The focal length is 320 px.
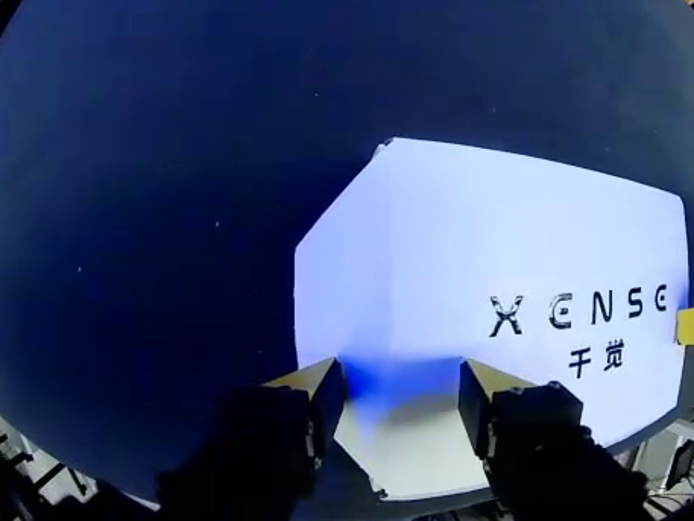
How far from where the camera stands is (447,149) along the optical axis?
0.350 feet

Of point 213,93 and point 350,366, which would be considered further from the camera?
point 213,93

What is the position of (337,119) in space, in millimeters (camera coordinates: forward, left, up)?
(147, 6, 69)

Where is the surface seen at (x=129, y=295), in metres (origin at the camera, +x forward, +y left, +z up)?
(0.143, 0.118, -0.020)

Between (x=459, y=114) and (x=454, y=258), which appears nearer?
(x=454, y=258)

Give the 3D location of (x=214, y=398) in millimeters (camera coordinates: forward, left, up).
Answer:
(144, 70, -70)

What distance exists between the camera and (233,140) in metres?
0.145

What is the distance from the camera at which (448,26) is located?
14.9 centimetres

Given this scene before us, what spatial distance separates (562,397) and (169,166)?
0.194 m

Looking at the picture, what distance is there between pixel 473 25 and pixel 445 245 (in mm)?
155

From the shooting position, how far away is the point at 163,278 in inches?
5.66

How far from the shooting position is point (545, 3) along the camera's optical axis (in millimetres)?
152

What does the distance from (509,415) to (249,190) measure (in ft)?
0.455

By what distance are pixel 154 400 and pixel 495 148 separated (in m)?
0.233

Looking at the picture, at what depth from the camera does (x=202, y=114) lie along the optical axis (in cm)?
14.5

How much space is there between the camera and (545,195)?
4.24 inches

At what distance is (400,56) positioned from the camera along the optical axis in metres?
0.148

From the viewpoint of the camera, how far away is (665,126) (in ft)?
0.512

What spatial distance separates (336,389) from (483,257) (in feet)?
0.239

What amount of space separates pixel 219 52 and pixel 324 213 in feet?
0.380

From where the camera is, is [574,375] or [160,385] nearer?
[574,375]
